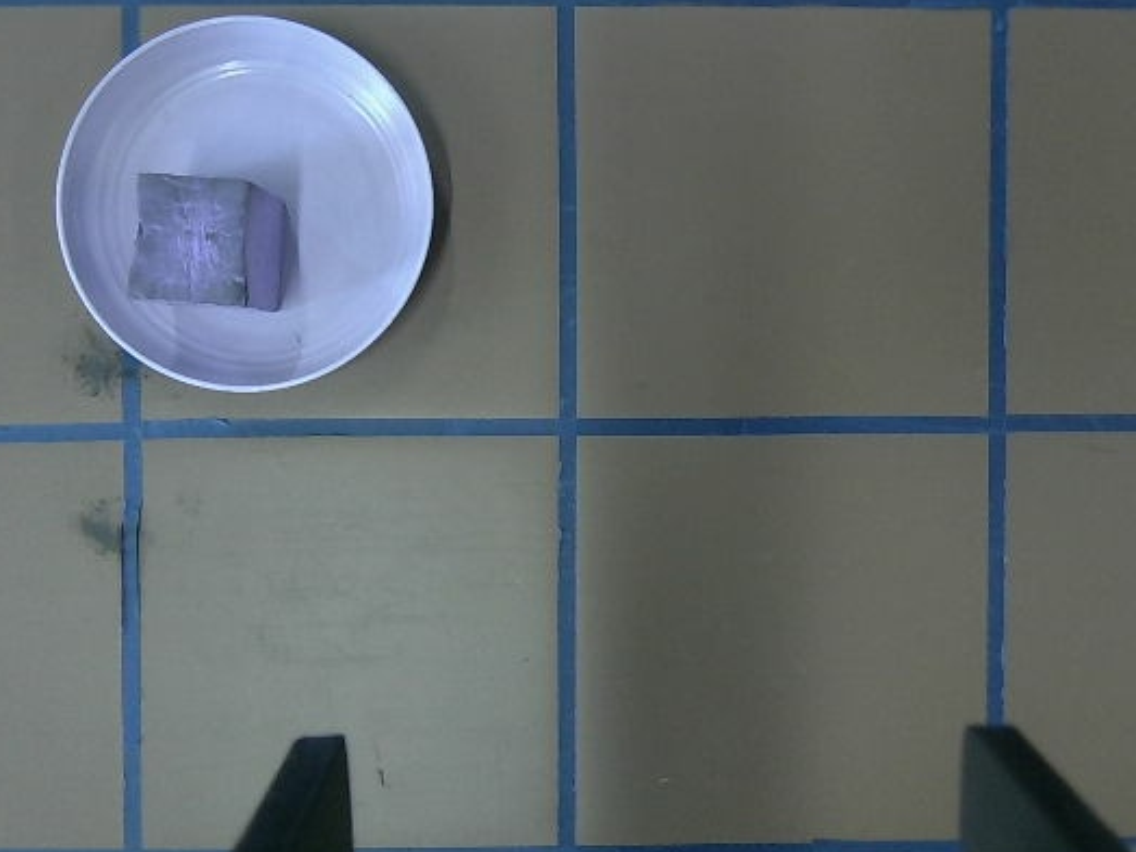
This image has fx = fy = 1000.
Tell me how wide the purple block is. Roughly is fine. 76mm
